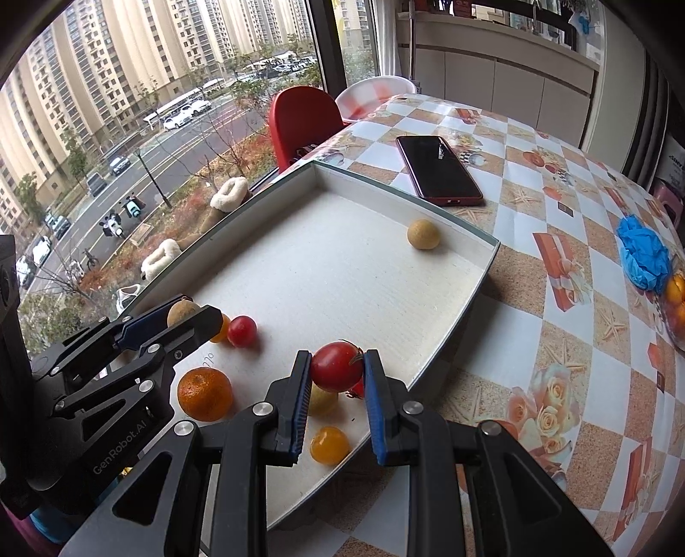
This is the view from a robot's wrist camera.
Please report the distance between the lens and the red tomato at [337, 366]. Use a full sentence.
Relative to the camera, the red tomato at [337, 366] sits at a depth of 10.6 centimetres.
What's the distance from my viewpoint to the spot at [505, 393]? Use a full sentence.
In camera coordinates, the spot at [505, 393] has a depth of 14.3 centimetres.
camera to the spot at [288, 131] distance pls
Use a full sentence.
The range from the camera to the spot at [288, 131] is 76.4 centimetres.
What's the depth to the spot at [529, 249]? Use a full sentence.
The spot at [529, 249] lies at roughly 20.3 centimetres from the camera.
Does the spot at [388, 198] or the spot at [237, 336] sit farther from the camera? Use a full sentence.
Comparing the spot at [388, 198] with the spot at [237, 336], the object at greater depth is the spot at [388, 198].
Work out how far the spot at [309, 201] is from the camera's viewpoint. Use a full sentence.
In camera coordinates, the spot at [309, 201] has a depth of 27.3 centimetres.
distance camera the spot at [299, 195]
Use a full sentence.
From the viewpoint of this photo, the spot at [299, 195] is 27.2 centimetres away.
Now find how far the spot at [237, 336] is from the red tomato at [337, 366]. Use a full sentence.
The straight-line distance between the red tomato at [337, 366] and the spot at [237, 336] is 9.5 centimetres.
